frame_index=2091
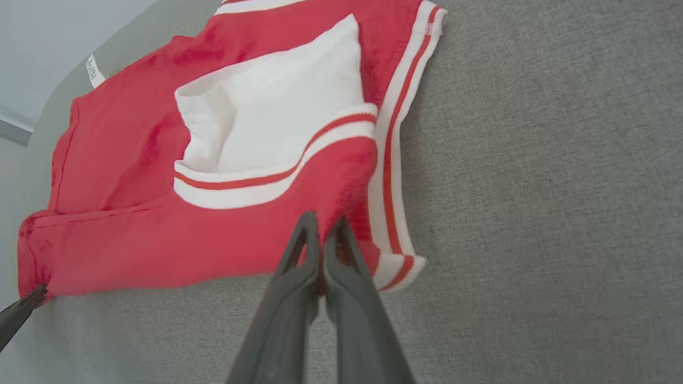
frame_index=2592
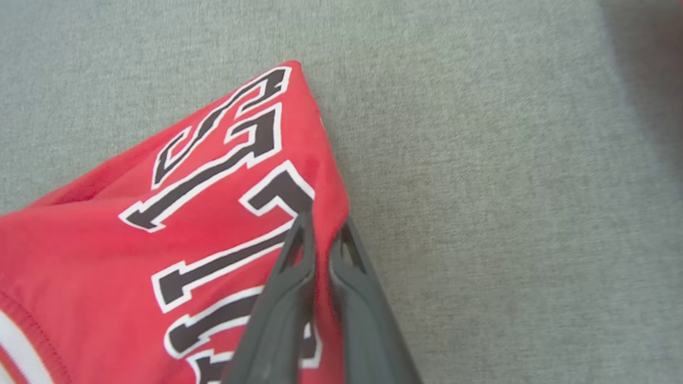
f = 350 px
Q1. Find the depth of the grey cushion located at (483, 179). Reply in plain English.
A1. From where the picture was taken, the grey cushion located at (483, 179) is about 14.5cm away.

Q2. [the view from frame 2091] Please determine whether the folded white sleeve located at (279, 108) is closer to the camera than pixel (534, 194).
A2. nope

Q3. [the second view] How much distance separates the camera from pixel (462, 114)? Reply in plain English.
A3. As far as I can tell, pixel (462, 114) is 15.2cm from the camera.

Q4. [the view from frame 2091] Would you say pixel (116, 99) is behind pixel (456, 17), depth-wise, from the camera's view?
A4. yep

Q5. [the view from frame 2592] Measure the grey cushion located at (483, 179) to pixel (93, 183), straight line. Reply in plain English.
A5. The straight-line distance between the grey cushion located at (483, 179) and pixel (93, 183) is 18.0cm.

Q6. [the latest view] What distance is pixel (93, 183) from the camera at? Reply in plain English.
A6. The scene depth at pixel (93, 183) is 16.3cm.

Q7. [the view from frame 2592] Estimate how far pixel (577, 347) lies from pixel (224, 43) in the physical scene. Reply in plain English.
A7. The distance from pixel (224, 43) to pixel (577, 347) is 21.1cm.

